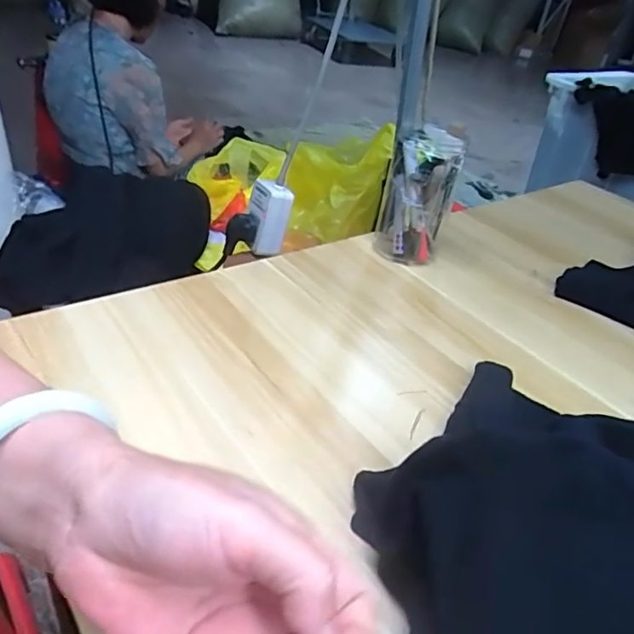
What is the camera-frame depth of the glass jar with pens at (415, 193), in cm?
67.1
